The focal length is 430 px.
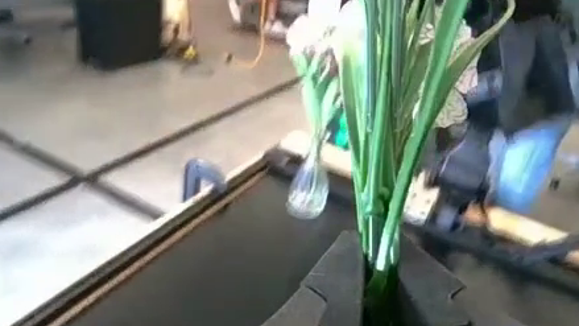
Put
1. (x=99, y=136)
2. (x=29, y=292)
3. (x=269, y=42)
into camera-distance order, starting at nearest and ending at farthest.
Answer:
(x=29, y=292)
(x=99, y=136)
(x=269, y=42)

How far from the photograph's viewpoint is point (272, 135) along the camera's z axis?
3094mm

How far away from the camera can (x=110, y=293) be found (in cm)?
56.1

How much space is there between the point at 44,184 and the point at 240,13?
156.04 inches

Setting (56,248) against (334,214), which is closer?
(334,214)

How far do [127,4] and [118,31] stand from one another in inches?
8.94

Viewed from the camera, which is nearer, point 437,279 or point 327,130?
point 437,279

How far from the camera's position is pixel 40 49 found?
3.878 meters

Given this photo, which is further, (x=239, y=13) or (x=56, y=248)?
(x=239, y=13)

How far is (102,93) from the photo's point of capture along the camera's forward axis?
3.305 m

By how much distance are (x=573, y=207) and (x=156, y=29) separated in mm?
3655

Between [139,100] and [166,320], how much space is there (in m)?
2.986

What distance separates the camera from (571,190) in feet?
9.185

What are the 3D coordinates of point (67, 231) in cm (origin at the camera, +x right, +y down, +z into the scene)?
(-95.9, 30.1, 194.8)

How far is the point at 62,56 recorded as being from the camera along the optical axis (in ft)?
12.518

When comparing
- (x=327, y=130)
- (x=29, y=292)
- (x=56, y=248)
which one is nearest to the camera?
(x=327, y=130)

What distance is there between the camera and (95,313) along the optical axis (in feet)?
1.747

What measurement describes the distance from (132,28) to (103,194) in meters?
2.063

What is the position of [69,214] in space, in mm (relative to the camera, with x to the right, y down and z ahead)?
(-1001, 238, 2049)

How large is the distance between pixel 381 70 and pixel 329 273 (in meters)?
0.045

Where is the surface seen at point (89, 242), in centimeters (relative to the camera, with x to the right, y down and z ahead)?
(-85.1, 34.1, 190.3)

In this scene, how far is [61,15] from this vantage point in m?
3.910

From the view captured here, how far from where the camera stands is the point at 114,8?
11.721 ft
